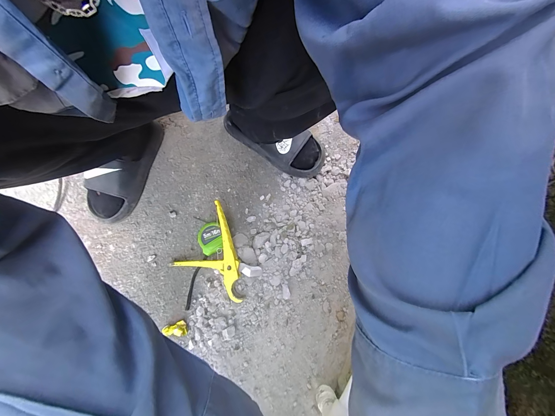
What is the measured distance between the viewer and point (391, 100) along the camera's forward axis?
0.422ft

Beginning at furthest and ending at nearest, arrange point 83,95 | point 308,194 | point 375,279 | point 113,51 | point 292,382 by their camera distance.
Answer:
point 308,194 → point 292,382 → point 113,51 → point 83,95 → point 375,279

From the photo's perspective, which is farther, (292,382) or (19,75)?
(292,382)

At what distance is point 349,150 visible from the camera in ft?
1.887

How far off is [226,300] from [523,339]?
436mm

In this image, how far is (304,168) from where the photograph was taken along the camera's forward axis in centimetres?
52.4

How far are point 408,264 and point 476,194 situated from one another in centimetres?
4.4

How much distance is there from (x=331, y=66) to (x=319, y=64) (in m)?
0.013

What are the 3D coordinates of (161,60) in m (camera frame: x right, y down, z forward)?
(-0.116, -0.149, 0.237)

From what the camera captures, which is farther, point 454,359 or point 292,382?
point 292,382

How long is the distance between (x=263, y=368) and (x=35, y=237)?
1.331 feet

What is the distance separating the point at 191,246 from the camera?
1.685 feet

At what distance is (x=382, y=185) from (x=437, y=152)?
0.034 m

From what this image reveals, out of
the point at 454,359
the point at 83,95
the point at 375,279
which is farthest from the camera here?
the point at 83,95

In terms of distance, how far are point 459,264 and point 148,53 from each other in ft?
0.993

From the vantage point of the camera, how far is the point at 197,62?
0.184 meters

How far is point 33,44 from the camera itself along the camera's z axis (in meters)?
0.158

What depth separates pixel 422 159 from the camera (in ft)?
0.388

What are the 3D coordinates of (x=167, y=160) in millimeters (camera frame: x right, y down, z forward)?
(-272, -116, 580)

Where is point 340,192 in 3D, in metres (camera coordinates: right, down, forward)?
(0.135, -0.033, 0.501)

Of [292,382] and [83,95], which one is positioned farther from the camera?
[292,382]

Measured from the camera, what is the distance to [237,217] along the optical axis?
0.532m

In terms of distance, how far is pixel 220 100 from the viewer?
22.9cm
